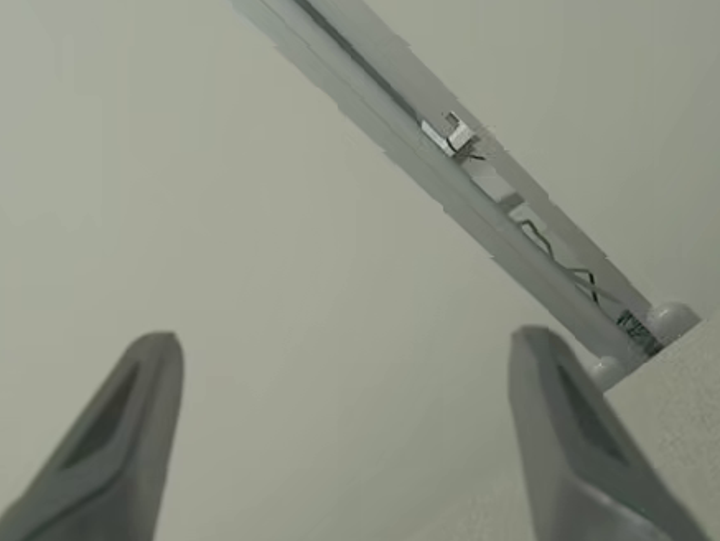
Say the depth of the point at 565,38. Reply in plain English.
Close to 652 millimeters.

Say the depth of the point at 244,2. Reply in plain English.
Close to 666 millimeters.

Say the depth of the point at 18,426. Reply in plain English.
Close to 811 millimeters.

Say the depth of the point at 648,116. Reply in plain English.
Close to 667 millimeters.

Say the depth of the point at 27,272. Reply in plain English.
Close to 757 millimeters.

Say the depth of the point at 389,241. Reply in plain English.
Close to 722 millimeters.

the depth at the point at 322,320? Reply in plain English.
The point at 322,320 sits about 752 millimeters away.

